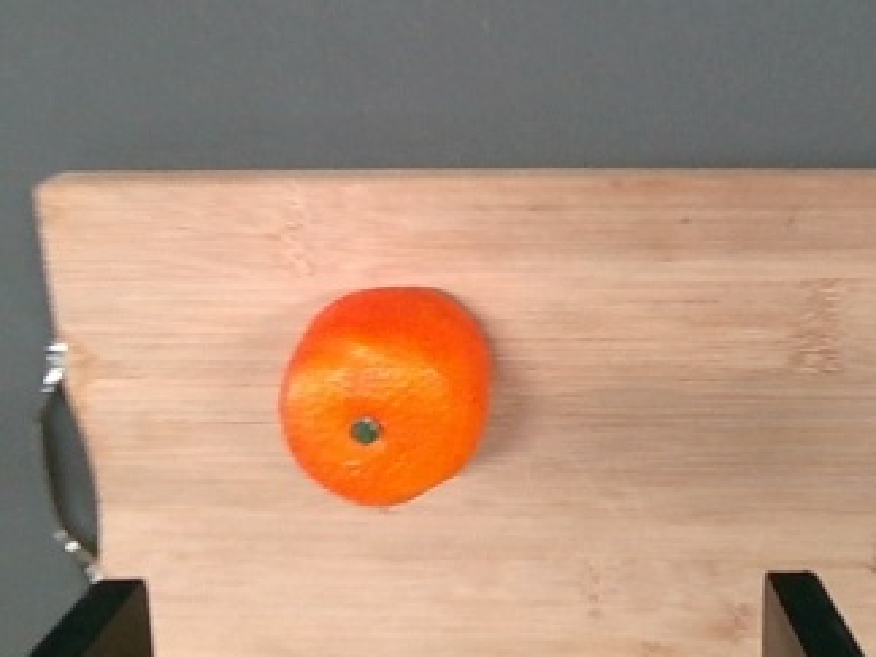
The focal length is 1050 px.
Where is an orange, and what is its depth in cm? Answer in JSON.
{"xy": [385, 398], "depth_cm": 32.4}
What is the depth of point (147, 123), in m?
0.368
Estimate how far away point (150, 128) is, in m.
0.369
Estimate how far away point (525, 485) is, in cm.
39.1
